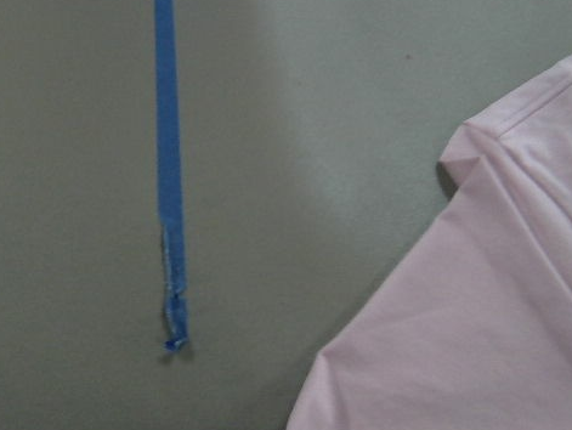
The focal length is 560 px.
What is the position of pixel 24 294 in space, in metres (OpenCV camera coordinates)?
(-0.097, 0.029, 0.208)

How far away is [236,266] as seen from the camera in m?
0.22

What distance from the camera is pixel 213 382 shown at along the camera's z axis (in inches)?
7.70

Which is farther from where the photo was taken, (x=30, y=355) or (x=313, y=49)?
(x=313, y=49)

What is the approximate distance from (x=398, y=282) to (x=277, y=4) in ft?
0.55

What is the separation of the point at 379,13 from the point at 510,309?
0.558ft

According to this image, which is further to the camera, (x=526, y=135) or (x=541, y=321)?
(x=526, y=135)

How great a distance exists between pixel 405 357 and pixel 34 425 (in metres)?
0.13

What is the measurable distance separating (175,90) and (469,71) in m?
0.14

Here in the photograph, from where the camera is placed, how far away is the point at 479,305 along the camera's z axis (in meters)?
0.21

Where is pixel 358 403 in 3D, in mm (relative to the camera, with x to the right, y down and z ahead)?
(25, 64, 194)

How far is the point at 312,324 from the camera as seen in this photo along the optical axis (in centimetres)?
20.8

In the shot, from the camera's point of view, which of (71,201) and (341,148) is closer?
(71,201)

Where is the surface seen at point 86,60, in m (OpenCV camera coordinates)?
(-0.097, -0.075, 0.272)

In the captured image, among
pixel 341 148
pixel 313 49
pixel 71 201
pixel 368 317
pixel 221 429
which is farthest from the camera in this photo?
pixel 313 49

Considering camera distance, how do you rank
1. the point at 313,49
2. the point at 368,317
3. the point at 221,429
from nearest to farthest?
the point at 221,429 → the point at 368,317 → the point at 313,49

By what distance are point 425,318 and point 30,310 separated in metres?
0.14

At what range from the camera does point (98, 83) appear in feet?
0.87

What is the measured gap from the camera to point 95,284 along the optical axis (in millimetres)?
212

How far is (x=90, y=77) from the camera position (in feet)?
0.87

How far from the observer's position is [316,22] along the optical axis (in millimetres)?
294

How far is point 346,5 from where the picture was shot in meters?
0.30

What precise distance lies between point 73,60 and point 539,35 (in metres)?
0.24
